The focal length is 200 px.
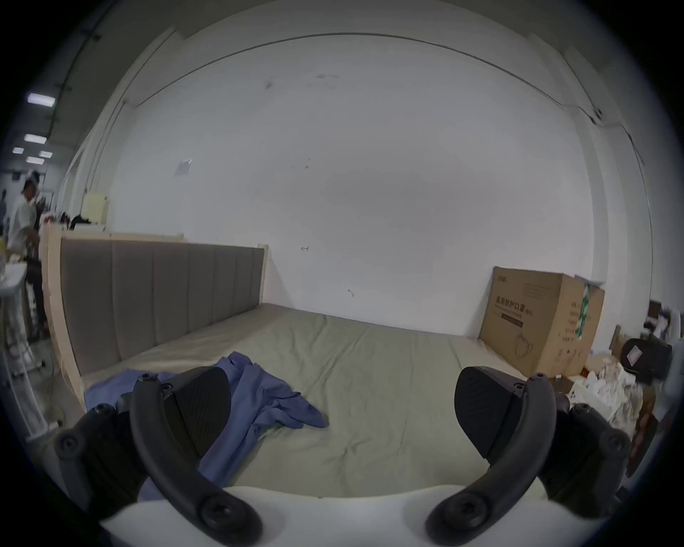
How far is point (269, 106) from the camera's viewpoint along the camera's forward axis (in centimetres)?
120.1

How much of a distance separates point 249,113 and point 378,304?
182.6 centimetres

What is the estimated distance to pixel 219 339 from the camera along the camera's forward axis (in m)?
0.666

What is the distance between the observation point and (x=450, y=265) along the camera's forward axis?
1.153 m

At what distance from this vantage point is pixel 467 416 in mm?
61

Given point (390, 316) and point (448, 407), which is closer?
point (448, 407)

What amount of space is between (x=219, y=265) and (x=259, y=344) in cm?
39.5

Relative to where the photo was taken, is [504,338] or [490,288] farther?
[490,288]

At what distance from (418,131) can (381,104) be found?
354mm

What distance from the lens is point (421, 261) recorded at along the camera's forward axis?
1175mm

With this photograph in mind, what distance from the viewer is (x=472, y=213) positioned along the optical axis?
3.620 ft

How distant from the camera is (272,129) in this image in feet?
3.977

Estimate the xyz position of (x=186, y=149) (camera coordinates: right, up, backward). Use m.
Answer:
(-1.475, 1.189, -1.297)

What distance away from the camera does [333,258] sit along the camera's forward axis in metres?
1.238

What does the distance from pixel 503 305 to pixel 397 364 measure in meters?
0.794

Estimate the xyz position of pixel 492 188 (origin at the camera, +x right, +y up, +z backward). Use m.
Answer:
(1.030, 0.590, -1.061)

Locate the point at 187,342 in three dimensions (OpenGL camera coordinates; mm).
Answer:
(-562, -246, -569)

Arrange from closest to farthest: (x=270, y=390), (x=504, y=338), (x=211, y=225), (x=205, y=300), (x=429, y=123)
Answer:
(x=270, y=390)
(x=205, y=300)
(x=504, y=338)
(x=429, y=123)
(x=211, y=225)

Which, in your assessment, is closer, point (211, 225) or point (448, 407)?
point (448, 407)

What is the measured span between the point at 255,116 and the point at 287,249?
1.168m

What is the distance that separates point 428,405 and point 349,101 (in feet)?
5.897

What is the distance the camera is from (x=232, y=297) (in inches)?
36.52

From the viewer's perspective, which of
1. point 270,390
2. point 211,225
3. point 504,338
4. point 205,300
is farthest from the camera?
point 211,225
